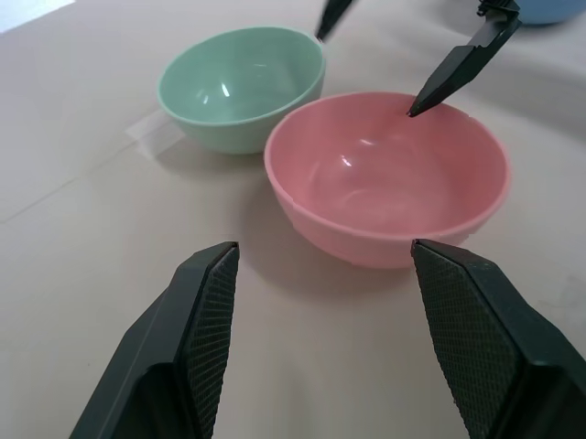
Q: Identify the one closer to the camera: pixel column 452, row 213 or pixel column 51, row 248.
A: Pixel column 452, row 213.
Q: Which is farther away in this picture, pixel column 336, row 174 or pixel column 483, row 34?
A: Pixel column 336, row 174.
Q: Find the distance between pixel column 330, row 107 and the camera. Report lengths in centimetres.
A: ~25.5cm.
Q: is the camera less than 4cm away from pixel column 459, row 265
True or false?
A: False.
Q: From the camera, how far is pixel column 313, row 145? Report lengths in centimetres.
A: ~26.1cm.
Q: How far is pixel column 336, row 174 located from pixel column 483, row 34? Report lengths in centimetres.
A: ~12.4cm.
